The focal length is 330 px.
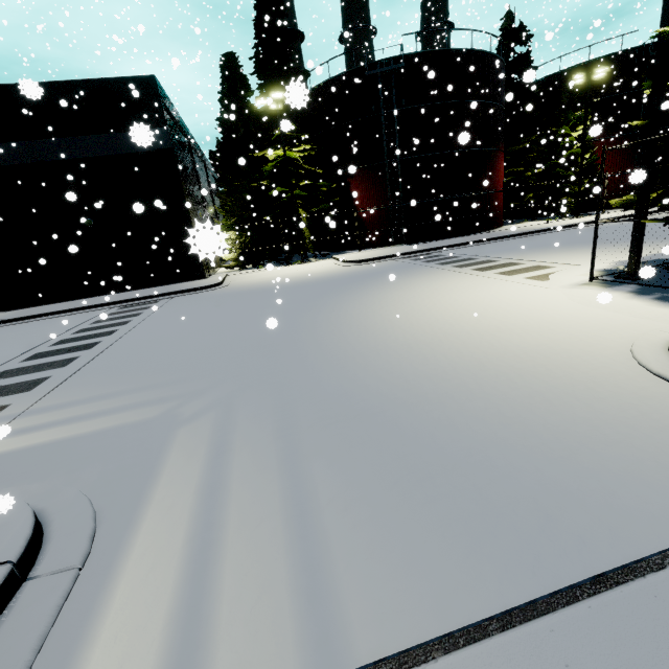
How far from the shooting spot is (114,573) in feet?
8.91

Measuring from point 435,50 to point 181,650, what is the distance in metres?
29.9

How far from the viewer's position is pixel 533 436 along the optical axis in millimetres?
3562

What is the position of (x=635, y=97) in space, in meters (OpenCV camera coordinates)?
(24.82, -19.55, 27.62)

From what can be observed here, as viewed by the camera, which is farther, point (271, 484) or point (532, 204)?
point (532, 204)

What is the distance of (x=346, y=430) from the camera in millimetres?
4141

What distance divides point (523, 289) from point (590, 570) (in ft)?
27.6

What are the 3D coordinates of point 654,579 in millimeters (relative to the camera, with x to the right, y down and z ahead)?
(2084, 1594, 2176)

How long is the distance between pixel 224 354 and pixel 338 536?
18.1 ft

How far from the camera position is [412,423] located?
408cm

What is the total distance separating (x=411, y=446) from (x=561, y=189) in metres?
33.9

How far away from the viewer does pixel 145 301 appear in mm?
17000

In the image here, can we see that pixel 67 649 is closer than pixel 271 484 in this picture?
Yes

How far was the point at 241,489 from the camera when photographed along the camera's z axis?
11.2ft

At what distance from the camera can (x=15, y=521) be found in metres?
3.03

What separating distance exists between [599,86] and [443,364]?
123 feet

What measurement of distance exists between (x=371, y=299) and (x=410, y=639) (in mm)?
9169

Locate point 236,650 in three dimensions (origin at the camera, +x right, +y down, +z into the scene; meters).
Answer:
(-0.61, 1.98, 2.10)

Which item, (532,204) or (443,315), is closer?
(443,315)

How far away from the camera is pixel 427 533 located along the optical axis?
2.68m

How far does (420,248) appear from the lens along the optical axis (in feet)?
67.8

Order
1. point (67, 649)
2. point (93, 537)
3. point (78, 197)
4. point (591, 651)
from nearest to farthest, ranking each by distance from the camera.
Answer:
point (591, 651)
point (67, 649)
point (93, 537)
point (78, 197)

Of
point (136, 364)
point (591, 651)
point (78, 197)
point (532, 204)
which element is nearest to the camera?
point (591, 651)
